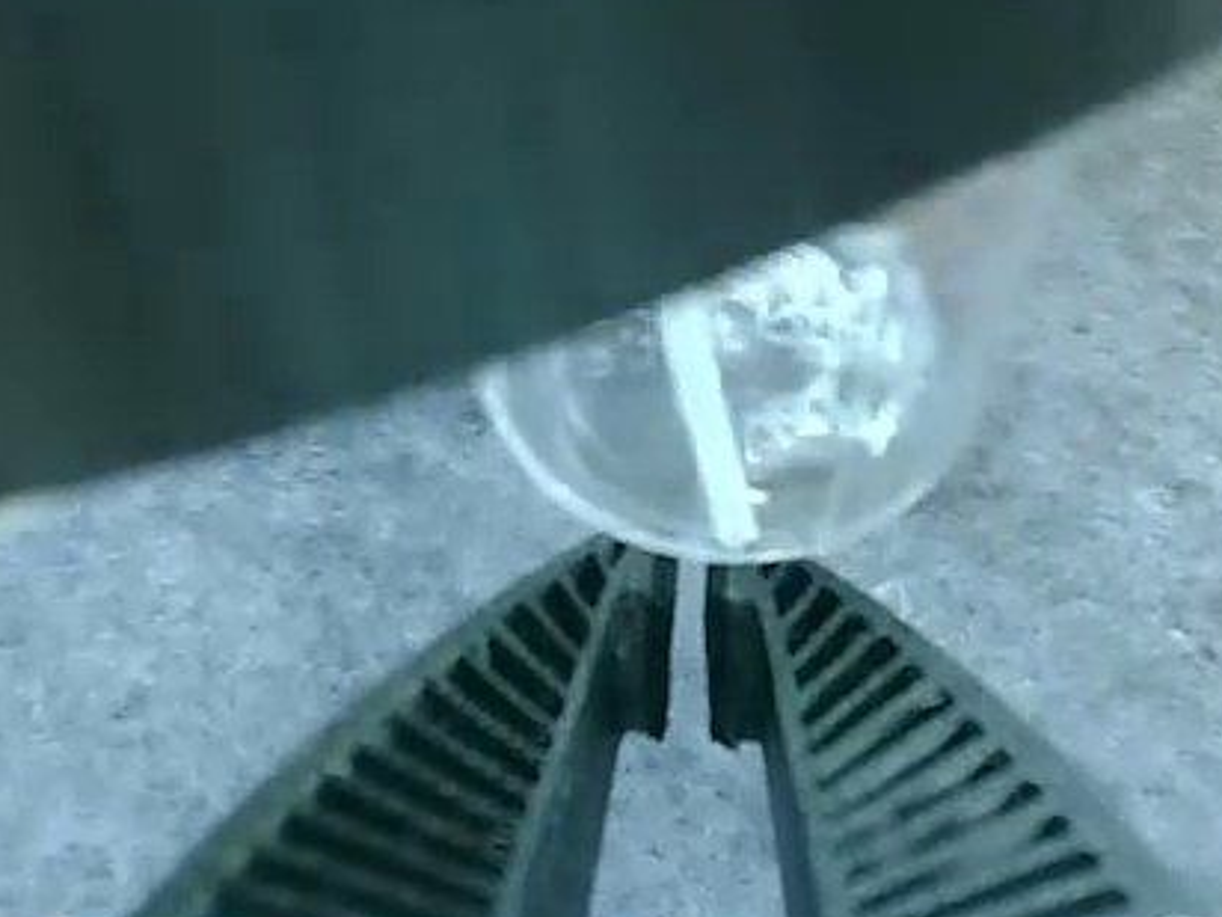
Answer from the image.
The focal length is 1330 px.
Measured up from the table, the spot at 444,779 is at 106 millimetres.
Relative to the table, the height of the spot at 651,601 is 93 millimetres.
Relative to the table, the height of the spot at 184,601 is 0 millimetres.
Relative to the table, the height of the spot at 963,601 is 0 millimetres.
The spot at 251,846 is 112 millimetres above the table.
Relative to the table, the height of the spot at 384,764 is 106 millimetres.
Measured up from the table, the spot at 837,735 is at 102 millimetres.
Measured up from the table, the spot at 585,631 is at 95 millimetres.
